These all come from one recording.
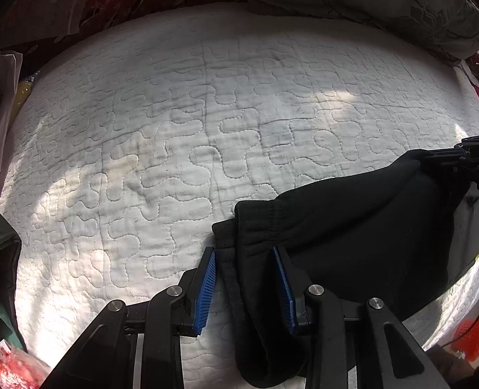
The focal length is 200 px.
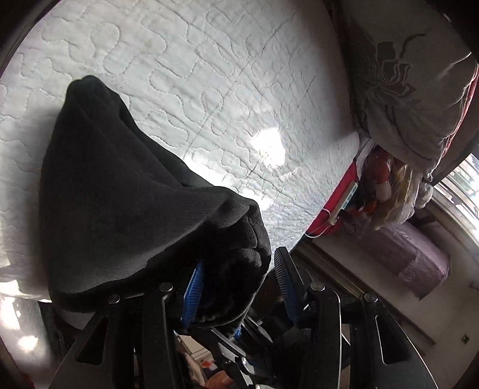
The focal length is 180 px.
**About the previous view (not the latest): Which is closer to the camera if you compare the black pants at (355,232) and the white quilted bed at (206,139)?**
the black pants

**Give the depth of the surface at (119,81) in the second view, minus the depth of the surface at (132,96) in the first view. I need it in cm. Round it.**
-5 centimeters

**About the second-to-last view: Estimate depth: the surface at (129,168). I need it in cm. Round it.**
15 centimeters

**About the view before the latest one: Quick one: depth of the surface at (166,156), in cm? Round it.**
15 centimeters

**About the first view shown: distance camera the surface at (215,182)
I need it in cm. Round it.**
14 centimeters

